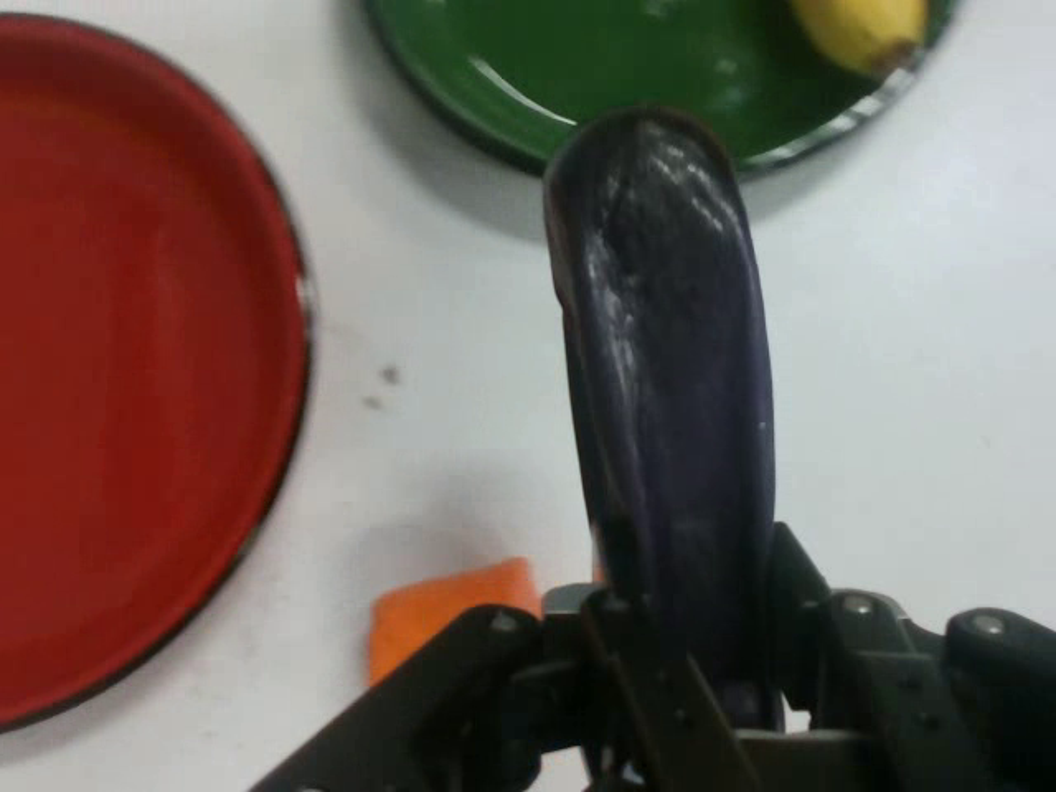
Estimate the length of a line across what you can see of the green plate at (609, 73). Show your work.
Actual span ≈ 16.7 cm
Edges: (416, 85), (906, 85)
Span in pixels = 906 - 416 = 490 px
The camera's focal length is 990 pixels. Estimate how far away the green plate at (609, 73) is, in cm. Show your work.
Depth = focal length * actual span / span in pixels = 990 * 16.7 / 490 = 33.7 cm
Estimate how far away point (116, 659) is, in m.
0.325
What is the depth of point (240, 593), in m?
0.347
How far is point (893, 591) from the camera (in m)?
0.344
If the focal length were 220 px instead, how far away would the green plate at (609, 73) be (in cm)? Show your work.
Depth = focal length * actual span / span in pixels = 220 * 16.7 / 490 = 7.5 cm
